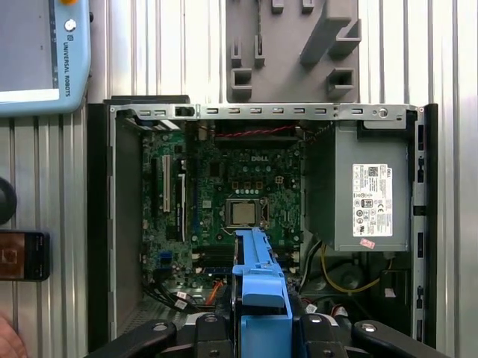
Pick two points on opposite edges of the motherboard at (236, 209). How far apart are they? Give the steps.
Actual size ≈ 24.1 cm
Edge pixels: (144, 208), (300, 211)
Size in the image = sqrt((300 - 144)^2 + (211 - 208)^2) = 156 px
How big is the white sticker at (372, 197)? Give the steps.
Actual size ≈ 7.6 cm
Edge pixels: (372, 164), (372, 236)
Size in the image = 236 - 164 = 72 px
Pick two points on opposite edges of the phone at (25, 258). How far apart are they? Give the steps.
Actual size ≈ 7.8 cm
Edge pixels: (25, 231), (25, 280)
Size in the image = 280 - 231 = 49 px
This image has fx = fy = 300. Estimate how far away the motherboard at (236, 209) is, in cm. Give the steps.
Depth = focal length * actual size / size in the image = 300 * 24.1 / 156 = 46.3 cm
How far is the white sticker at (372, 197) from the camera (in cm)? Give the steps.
Depth = focal length * actual size / size in the image = 300 * 7.6 / 72 = 31.7 cm
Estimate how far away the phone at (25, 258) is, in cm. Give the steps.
Depth = focal length * actual size / size in the image = 300 * 7.8 / 49 = 47.8 cm
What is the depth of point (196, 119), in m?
0.30
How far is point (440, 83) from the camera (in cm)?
46.8
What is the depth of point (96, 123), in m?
0.30
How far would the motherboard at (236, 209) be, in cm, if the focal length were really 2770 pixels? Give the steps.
Depth = focal length * actual size / size in the image = 2770 * 24.1 / 156 = 427.9 cm
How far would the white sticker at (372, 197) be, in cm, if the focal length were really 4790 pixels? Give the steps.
Depth = focal length * actual size / size in the image = 4790 * 7.6 / 72 = 505.6 cm
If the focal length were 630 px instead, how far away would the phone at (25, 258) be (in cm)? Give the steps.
Depth = focal length * actual size / size in the image = 630 * 7.8 / 49 = 100.3 cm
